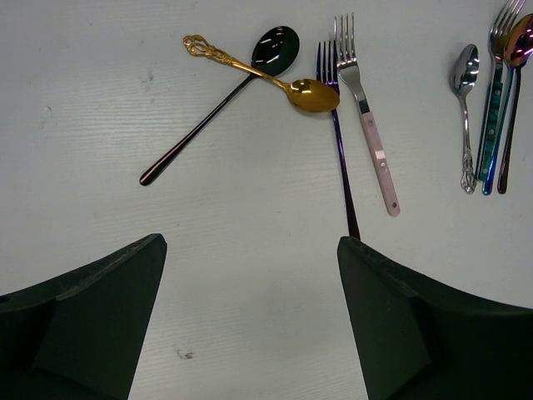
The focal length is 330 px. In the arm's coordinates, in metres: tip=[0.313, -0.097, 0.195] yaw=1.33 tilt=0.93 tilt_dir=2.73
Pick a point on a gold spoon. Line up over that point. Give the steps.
Gold spoon: at (312, 95)
Spot straight below the gripper: (220, 227)
Offset right in the picture ≈ 0.088 m
Offset up in the picture ≈ 0.131 m
Picture right, in the arm's axes = (cos(yaw), sin(yaw)) = (cos(1.33), sin(1.33)) = (0.238, 0.971)
Picture up, in the arm's axes = (-sin(yaw), cos(yaw)) = (-0.971, 0.238)
Move = offset right × picture right + offset up × picture up = 0.088 × (0.238, 0.971) + 0.131 × (-0.971, 0.238) = (-0.106, 0.117) m
Target = tip + move = (0.313, -0.097) + (-0.106, 0.117) = (0.207, 0.020) m
Length of the move = √((-0.106)² + 0.117²) = 0.158 m
Lined up before moving (within 0.02 m)? 0.158 ≥ 0.02, so no
